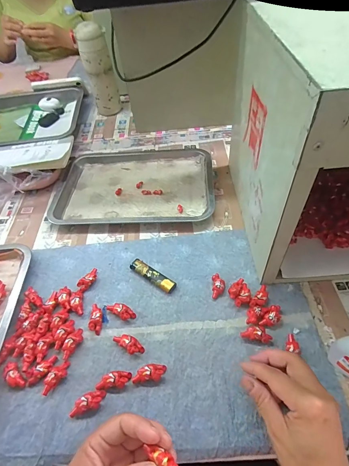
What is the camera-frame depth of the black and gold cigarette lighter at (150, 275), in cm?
43.5
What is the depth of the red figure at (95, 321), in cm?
39.7
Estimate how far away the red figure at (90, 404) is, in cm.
33.0
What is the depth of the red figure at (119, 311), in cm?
40.1
